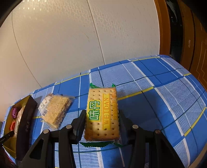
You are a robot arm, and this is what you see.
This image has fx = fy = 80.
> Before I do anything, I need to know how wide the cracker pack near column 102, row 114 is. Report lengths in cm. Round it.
Maybe 5 centimeters.
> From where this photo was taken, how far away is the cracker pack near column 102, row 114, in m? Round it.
The camera is 0.11 meters from the cracker pack near column 102, row 114.
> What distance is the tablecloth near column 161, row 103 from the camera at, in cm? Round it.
Roughly 15 centimeters from the viewpoint.
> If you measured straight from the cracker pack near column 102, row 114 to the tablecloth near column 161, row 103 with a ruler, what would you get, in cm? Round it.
Approximately 15 centimeters.
